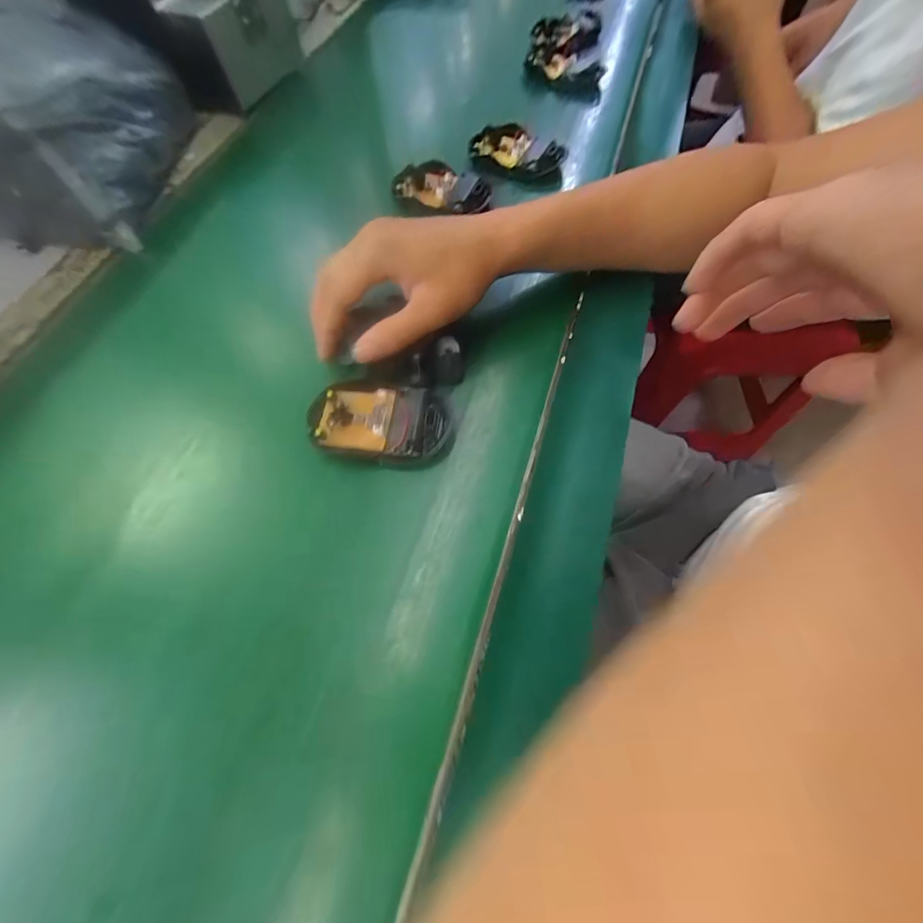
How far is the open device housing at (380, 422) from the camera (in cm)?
26.5
